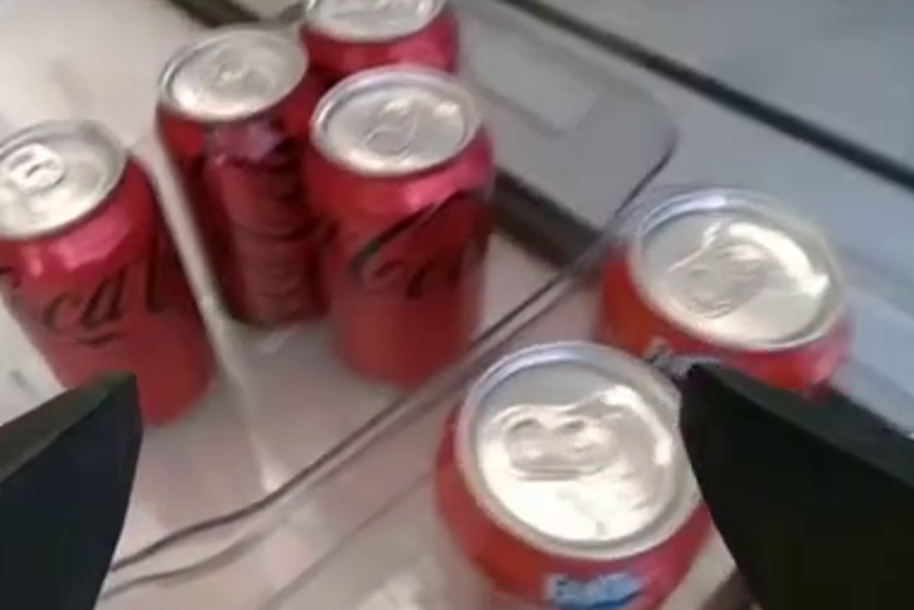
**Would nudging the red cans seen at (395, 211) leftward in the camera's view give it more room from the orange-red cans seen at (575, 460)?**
yes

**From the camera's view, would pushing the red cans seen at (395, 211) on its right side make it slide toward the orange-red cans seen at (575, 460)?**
no

